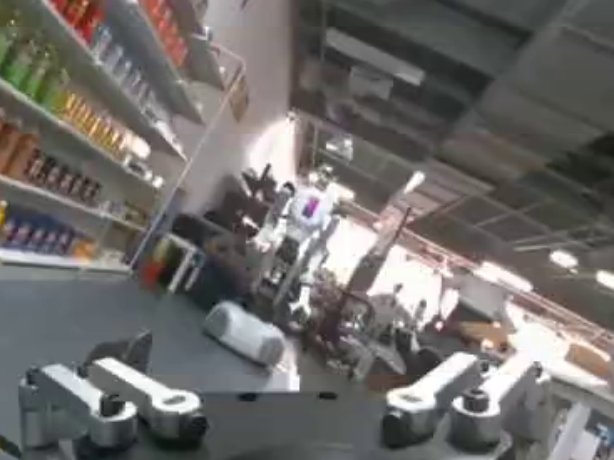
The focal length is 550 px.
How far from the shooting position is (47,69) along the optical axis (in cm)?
204.1

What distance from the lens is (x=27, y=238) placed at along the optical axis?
2610 mm

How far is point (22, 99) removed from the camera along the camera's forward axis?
193.1cm

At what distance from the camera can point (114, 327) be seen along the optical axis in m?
2.626

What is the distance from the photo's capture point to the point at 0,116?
194.4 cm

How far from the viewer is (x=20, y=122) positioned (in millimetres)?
2085

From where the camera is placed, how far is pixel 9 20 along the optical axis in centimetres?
169.7
